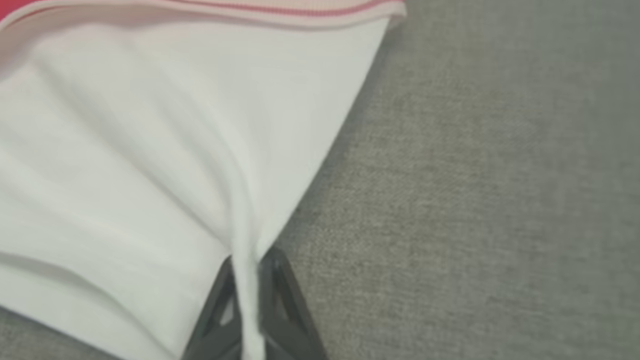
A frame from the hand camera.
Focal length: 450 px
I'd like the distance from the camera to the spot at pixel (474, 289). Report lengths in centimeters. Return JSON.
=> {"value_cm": 10.2}
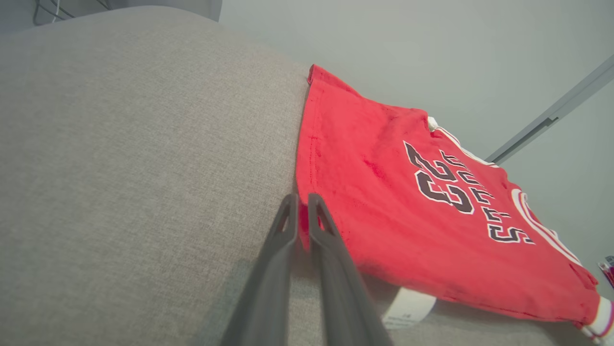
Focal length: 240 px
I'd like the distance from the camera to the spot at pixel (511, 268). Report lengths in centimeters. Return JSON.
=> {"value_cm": 20.9}
